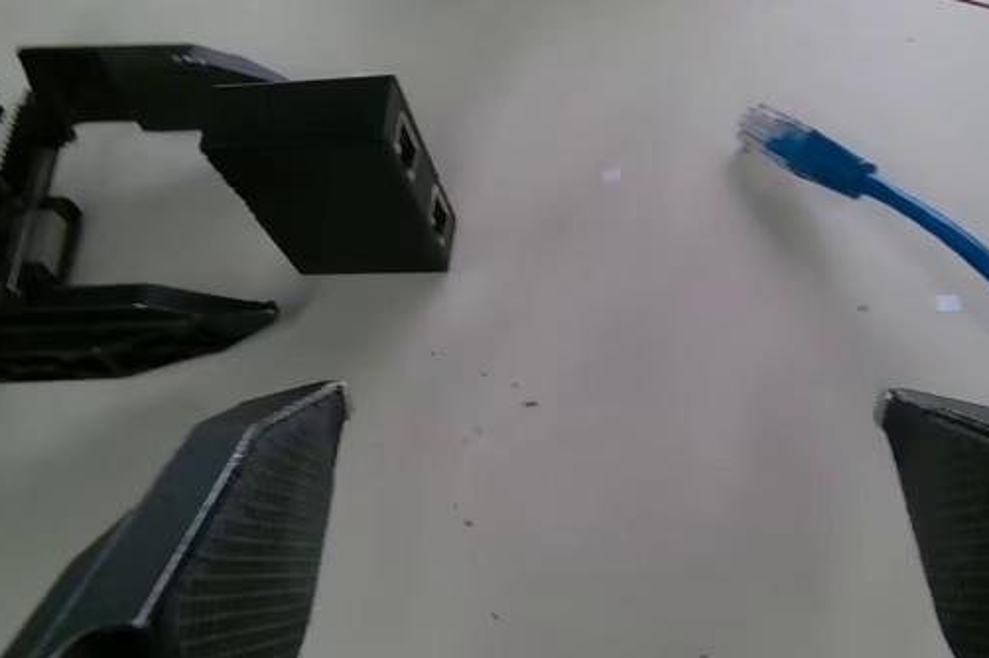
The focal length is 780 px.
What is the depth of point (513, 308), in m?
0.206
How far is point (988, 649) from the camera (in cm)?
7.7
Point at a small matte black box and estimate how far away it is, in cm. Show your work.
Position in the image: (328, 160)
Edges: (226, 178), (437, 173)
Size in the image = √((437 − 226)² + (178 − 173)²) = 211 px
True size ≈ 5.0 cm
Distance = focal length × true size / size in the image = 780 × 5.0 / 211 = 18.5 cm
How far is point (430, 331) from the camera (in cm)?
20.6
